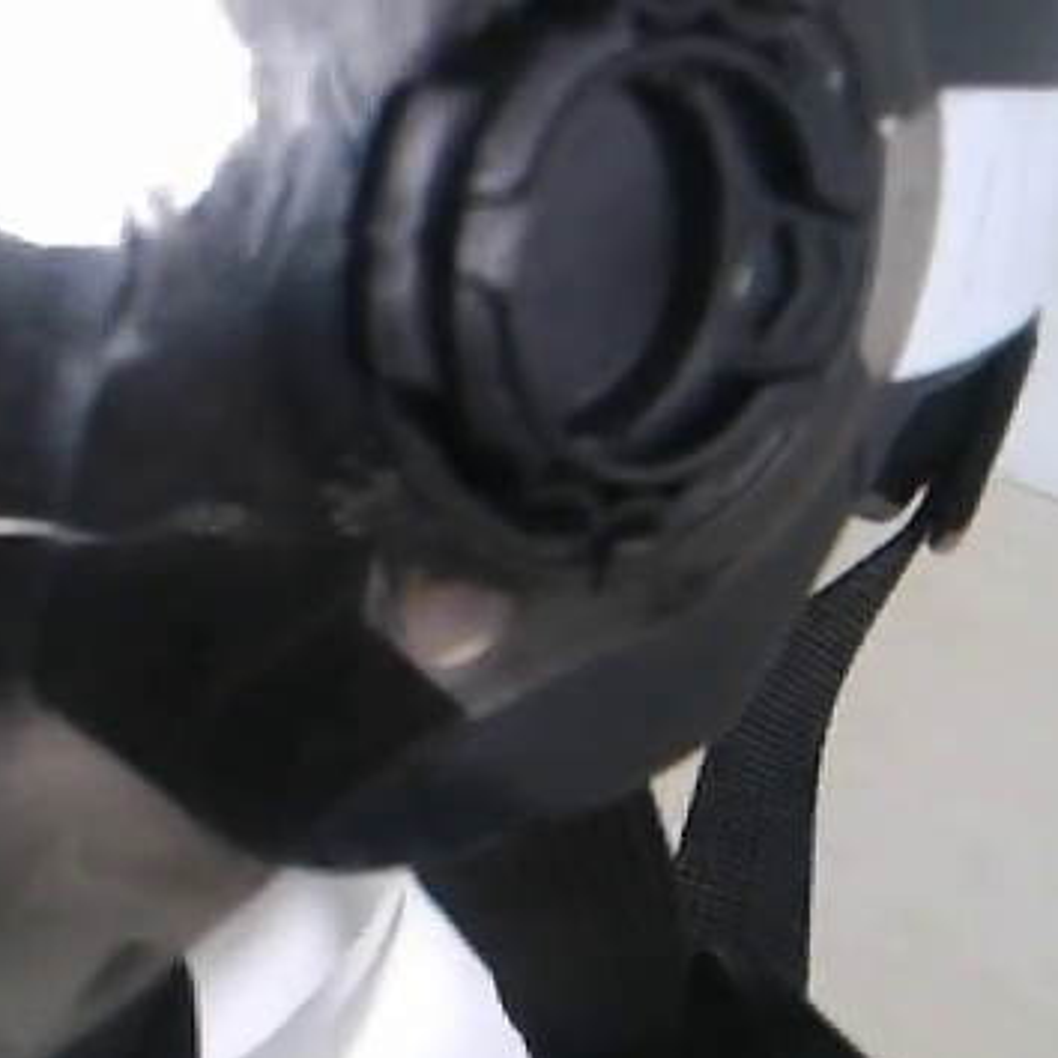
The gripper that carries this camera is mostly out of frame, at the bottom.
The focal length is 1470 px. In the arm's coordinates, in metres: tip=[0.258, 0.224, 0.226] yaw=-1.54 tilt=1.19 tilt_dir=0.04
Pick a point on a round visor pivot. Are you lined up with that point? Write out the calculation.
Round visor pivot: pixel (623, 258)
Where the gripper would land if lowered vertically: (443, 1044)
Gap right in the image ≈ 0.009 m
Gap up in the image ≈ 0.004 m
Image right, in the arm's axes = (cos(yaw), sin(yaw)) = (cos(-1.54), sin(-1.54)) = (0.031, -1.000)
Image up, in the arm's axes = (-sin(yaw), cos(yaw)) = (1.000, 0.031)
Move = gap right × image right + gap up × image up = 0.009 × (0.031, -1.000) + 0.004 × (1.000, 0.031) = (0.004, -0.009) m
Goal = tip + move = (0.258, 0.224) + (0.004, -0.009) = (0.262, 0.215) m
Distance to move = √(0.004² + (-0.009)²) = 0.010 m
Lined up (within 0.02 m)? 0.010 < 0.02, so yes
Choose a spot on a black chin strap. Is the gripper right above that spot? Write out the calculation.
Black chin strap: pixel (590, 960)
Where the gripper would land if lowered vertically: (443, 1044)
Gap right in the image ≈ 0.015 m
Gap up in the image ≈ 0.020 m
Image right, in the arm's axes = (cos(yaw), sin(yaw)) = (cos(-1.54), sin(-1.54)) = (0.031, -1.000)
Image up, in the arm's axes = (-sin(yaw), cos(yaw)) = (1.000, 0.031)
Move = gap right × image right + gap up × image up = 0.015 × (0.031, -1.000) + 0.020 × (1.000, 0.031) = (0.020, -0.014) m
Goal = tip + move = (0.258, 0.224) + (0.020, -0.014) = (0.278, 0.210) m
Distance to move = √(0.020² + (-0.014)²) = 0.024 m
Lined up (within 0.02 m)? 0.024 ≥ 0.02, so no
